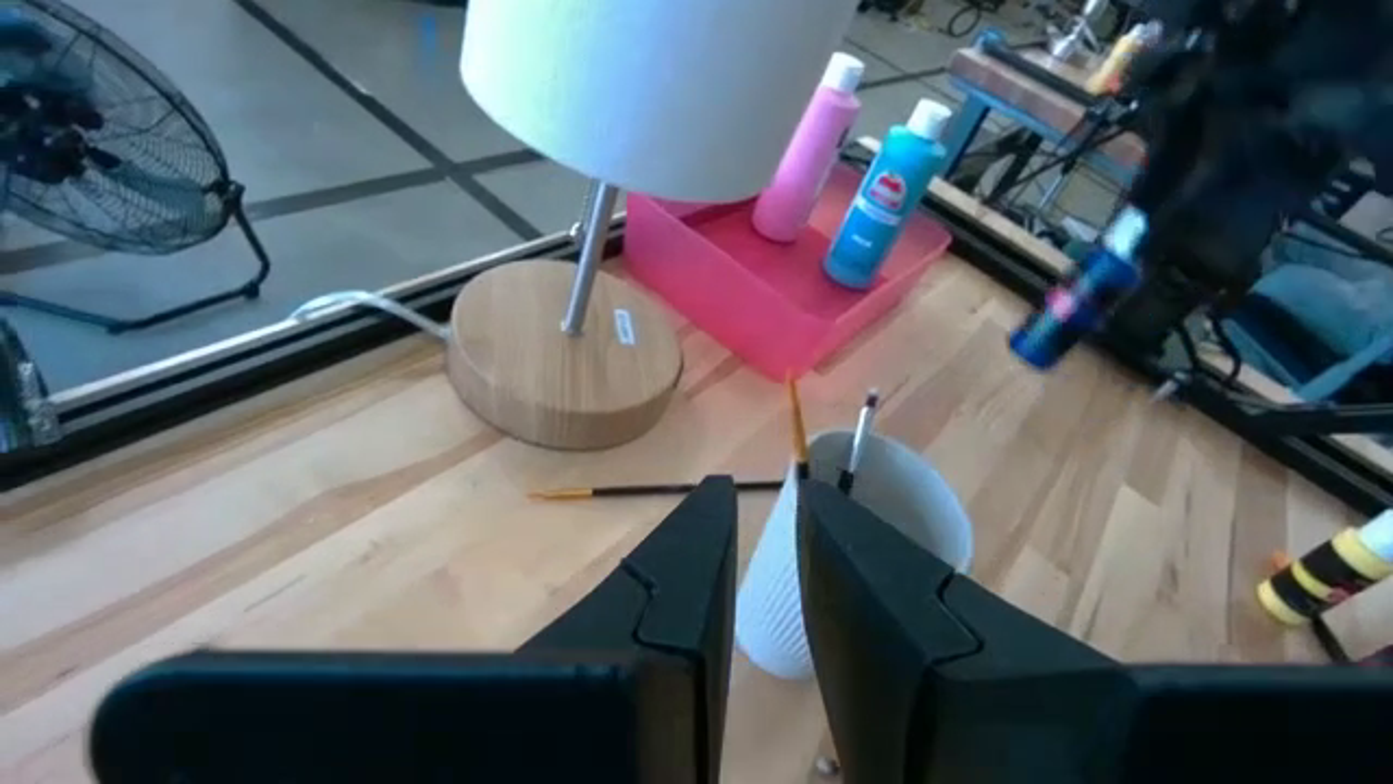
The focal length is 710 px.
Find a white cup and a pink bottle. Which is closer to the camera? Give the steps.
White cup: at (902, 488), depth ≈ 32.7 cm
Pink bottle: at (786, 203), depth ≈ 63.6 cm
Compare the depths: 32.7 < 63.6
Closer to the camera: white cup
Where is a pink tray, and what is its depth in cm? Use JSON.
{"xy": [747, 284], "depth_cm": 48.2}
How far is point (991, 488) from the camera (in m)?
0.500
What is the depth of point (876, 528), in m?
0.085
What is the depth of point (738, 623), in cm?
34.9
